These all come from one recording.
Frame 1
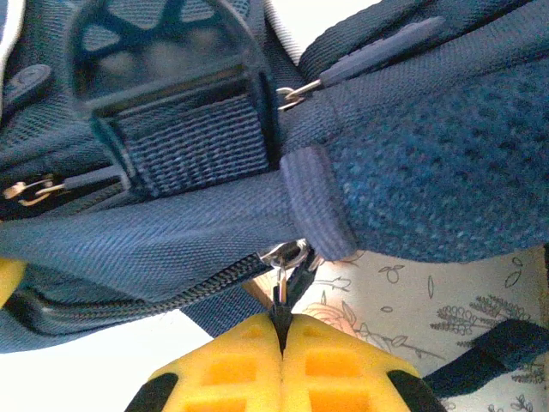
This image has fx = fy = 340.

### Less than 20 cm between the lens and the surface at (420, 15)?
Yes

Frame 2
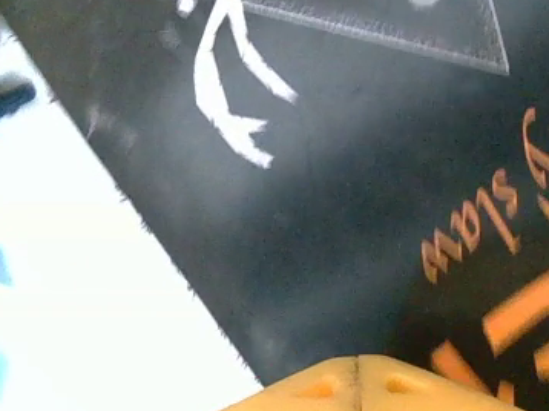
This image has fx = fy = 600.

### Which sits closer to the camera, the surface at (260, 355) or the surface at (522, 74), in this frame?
The surface at (522, 74)

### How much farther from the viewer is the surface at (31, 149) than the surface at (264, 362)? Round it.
About 5 cm

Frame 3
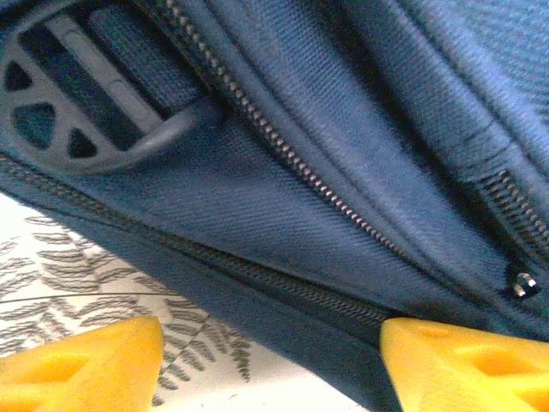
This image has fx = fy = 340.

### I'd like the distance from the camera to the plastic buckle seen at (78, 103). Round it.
About 7 cm

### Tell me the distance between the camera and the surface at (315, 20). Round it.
About 6 cm

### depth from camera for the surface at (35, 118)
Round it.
About 7 cm

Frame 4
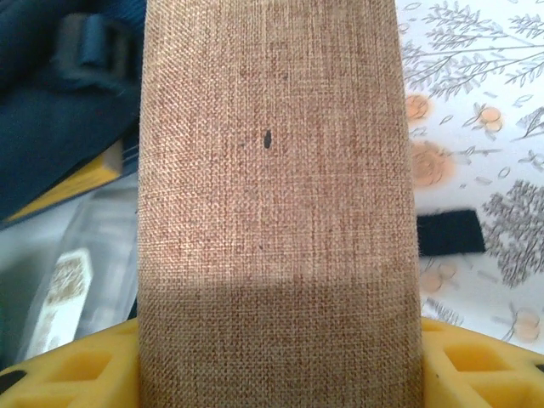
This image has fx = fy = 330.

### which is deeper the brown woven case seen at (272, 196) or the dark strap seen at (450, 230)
The dark strap

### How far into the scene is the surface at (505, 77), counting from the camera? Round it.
About 20 cm

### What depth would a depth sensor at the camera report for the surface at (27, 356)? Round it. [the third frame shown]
About 7 cm

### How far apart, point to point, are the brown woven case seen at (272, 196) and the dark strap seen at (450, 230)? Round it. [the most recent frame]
About 16 cm

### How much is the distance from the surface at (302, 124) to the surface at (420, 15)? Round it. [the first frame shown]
About 5 cm

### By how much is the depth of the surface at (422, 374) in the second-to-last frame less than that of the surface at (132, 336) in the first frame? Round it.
8 cm

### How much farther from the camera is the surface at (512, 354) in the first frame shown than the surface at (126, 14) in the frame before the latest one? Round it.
5 cm

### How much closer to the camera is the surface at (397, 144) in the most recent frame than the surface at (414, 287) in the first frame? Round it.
7 cm

